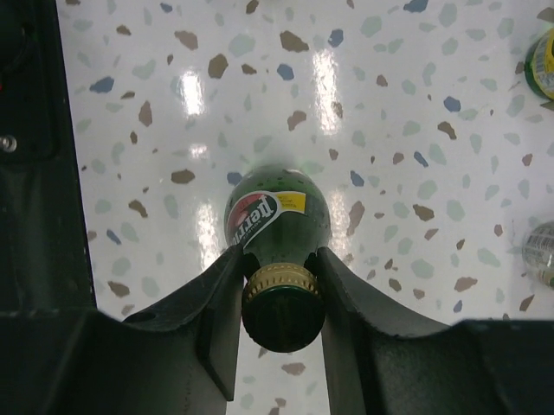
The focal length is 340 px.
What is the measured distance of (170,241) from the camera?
0.30m

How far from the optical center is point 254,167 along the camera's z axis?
292 mm

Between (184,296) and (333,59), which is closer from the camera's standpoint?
(184,296)

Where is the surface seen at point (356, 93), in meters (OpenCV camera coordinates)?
(0.061, -0.101, 0.289)

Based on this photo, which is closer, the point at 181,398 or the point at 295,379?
the point at 181,398

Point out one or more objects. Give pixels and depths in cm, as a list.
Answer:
- gold cap [279,278]: 11.4 cm
- green bottle [277,212]: 16.5 cm
- speckled table [389,130]: 29.1 cm

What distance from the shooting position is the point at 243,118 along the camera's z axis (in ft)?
0.95

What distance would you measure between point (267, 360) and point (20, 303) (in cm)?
22.1

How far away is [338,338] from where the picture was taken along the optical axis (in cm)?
8.8

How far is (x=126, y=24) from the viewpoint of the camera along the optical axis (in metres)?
0.28

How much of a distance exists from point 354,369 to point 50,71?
33.3 centimetres

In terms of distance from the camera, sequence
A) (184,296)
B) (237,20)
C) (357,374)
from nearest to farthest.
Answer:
1. (357,374)
2. (184,296)
3. (237,20)

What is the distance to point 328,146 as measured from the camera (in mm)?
292

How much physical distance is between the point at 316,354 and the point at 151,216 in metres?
0.19

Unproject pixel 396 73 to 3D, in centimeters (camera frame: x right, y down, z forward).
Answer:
(9.5, -11.8, 28.8)

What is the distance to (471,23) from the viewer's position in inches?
11.23

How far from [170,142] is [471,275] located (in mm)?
287

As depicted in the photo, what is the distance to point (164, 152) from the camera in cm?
29.1
